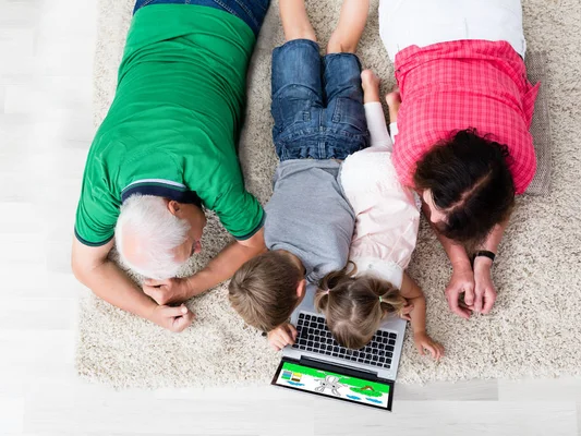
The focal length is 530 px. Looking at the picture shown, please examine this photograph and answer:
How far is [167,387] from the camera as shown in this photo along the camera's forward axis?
1230mm

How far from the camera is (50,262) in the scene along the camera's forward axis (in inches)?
52.1

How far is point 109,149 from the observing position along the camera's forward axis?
1.05 m

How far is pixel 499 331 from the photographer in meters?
1.20

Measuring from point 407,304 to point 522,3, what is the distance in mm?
828

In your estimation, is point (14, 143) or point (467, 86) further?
point (14, 143)

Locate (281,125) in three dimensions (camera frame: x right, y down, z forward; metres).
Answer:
(-0.02, -0.22, 1.25)

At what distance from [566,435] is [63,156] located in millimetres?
1360

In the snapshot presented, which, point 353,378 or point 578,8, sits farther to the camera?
point 578,8

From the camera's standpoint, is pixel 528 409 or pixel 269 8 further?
pixel 269 8

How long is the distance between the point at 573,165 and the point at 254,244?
77 cm

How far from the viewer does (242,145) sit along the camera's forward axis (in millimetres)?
1346

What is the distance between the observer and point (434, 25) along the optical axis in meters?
1.08

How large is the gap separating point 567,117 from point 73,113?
1244mm

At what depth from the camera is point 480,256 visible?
120 cm

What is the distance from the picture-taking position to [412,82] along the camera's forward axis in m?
1.10

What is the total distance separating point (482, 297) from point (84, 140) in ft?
3.46

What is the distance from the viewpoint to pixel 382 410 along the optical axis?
1166mm

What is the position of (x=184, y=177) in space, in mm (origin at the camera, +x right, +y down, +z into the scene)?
(-206, -79, 1037)

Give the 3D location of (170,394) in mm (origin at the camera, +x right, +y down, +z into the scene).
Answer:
(-277, 406, 1230)

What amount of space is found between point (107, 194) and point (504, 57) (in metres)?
0.84
